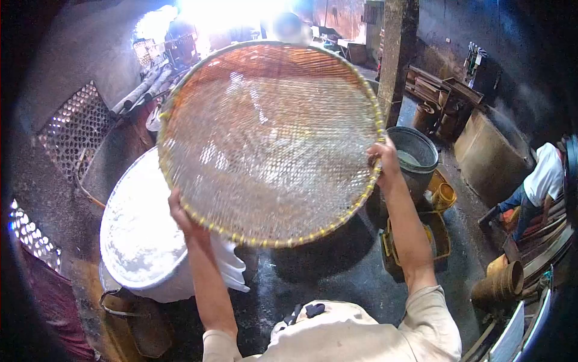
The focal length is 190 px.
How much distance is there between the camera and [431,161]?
1132 millimetres

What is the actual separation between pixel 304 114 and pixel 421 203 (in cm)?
132.4

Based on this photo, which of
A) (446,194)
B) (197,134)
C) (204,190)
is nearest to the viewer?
(204,190)

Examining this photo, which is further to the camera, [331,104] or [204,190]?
[331,104]

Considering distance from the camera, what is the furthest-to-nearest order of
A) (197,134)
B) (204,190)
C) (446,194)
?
(446,194), (197,134), (204,190)

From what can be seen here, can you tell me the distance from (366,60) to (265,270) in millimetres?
5863

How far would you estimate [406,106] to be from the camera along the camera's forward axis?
278.5cm

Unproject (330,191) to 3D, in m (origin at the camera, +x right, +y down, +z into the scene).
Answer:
(0.078, 0.018, 0.407)

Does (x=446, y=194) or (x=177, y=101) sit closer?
(x=177, y=101)

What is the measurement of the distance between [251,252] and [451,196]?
174.4 cm

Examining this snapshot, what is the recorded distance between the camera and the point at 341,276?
1.278 meters

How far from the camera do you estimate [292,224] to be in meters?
0.374

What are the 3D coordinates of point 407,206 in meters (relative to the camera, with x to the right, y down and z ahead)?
(0.234, 0.049, 0.334)

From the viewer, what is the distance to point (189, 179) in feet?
1.245

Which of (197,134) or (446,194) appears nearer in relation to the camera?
(197,134)

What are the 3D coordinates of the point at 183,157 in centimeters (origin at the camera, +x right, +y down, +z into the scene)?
(-27.5, -6.2, 39.4)

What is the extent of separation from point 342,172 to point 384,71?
0.982 meters

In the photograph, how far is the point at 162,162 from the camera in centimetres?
33.4

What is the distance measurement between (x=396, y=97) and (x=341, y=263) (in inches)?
50.71

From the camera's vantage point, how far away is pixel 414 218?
1.067ft

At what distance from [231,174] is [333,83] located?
1.214ft

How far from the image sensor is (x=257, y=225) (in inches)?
14.70

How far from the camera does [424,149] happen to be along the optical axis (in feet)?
3.731
